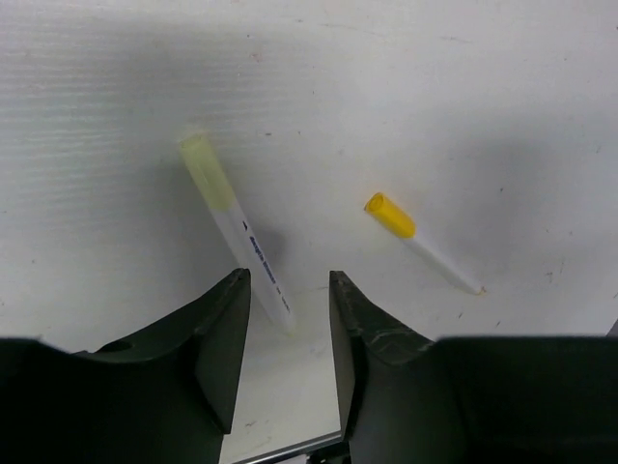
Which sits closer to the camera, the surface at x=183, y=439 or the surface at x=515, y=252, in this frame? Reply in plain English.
the surface at x=183, y=439
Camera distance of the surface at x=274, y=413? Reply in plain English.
Maybe 27 cm.
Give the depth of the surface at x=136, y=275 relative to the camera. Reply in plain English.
Estimated at 17 cm.
